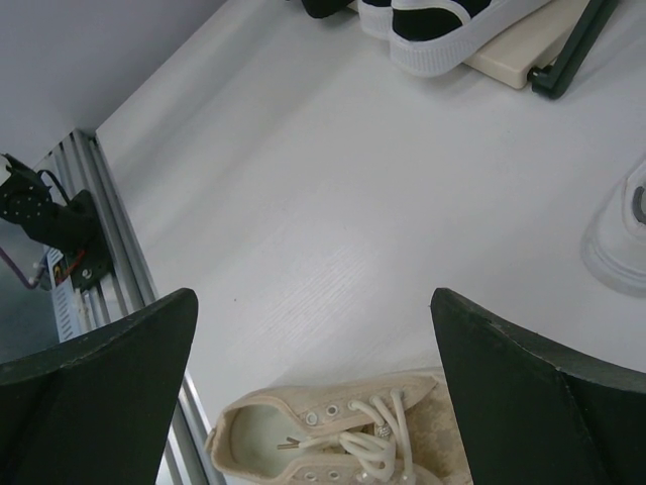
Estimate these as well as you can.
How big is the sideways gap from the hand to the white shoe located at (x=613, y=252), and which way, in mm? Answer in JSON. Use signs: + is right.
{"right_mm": 205}
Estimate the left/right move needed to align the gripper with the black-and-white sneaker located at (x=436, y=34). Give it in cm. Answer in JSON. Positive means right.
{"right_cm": 11.1}
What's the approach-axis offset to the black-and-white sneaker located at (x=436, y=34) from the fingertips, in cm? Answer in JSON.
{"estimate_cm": 30.7}
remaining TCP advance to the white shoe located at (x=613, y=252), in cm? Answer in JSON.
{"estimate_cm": 8.9}
